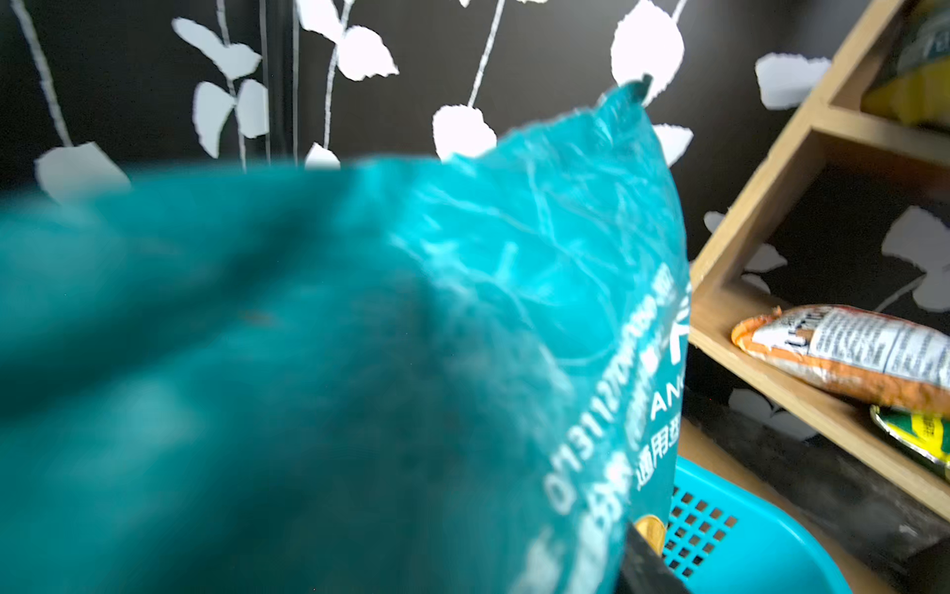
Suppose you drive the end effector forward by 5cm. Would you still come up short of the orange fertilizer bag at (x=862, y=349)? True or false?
True.
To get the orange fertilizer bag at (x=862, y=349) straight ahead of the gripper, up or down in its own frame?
Down.
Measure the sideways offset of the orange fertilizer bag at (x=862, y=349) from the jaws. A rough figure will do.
Right 25cm.
